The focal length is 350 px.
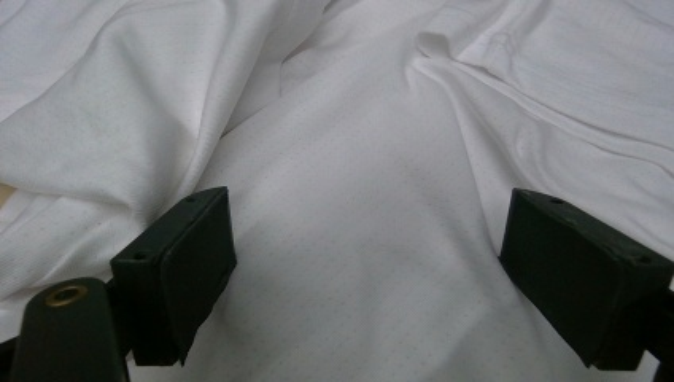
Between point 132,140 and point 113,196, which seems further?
point 132,140

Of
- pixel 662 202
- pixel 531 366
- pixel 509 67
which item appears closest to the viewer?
pixel 531 366

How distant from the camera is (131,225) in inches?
3.73

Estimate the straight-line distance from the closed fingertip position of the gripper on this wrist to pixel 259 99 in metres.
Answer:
0.07

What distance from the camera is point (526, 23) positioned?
0.16m

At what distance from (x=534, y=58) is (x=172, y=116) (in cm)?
14.9

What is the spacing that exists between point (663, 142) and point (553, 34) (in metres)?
0.06

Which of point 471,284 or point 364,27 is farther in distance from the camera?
point 364,27

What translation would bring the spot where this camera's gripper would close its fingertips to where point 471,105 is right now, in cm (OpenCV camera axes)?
(4.2, -4.0, 2.1)

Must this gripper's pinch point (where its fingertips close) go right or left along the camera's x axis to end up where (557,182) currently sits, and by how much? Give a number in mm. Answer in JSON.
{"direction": "right", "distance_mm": 60}

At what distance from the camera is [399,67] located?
144 millimetres

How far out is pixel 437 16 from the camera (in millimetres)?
157

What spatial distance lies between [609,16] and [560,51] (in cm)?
2.9

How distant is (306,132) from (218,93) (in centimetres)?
3.5

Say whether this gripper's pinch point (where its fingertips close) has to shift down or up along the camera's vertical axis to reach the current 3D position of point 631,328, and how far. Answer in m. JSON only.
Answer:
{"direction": "down", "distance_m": 0.019}

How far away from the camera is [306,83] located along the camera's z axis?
0.14 metres

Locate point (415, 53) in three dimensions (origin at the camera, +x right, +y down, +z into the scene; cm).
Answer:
(3.5, -5.9, 14.9)

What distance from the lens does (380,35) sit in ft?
0.51

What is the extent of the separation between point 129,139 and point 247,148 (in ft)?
0.13

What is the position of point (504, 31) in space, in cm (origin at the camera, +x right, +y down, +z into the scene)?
(7.7, -7.2, 15.5)

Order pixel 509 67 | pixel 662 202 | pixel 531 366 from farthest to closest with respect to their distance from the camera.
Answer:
1. pixel 509 67
2. pixel 662 202
3. pixel 531 366

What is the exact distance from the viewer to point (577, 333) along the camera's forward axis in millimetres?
71

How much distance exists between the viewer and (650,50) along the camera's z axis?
5.66 inches

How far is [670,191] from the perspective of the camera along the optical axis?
0.367 feet

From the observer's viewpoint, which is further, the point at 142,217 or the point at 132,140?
the point at 132,140

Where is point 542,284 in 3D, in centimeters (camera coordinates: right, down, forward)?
(4.9, 2.2, 8.0)
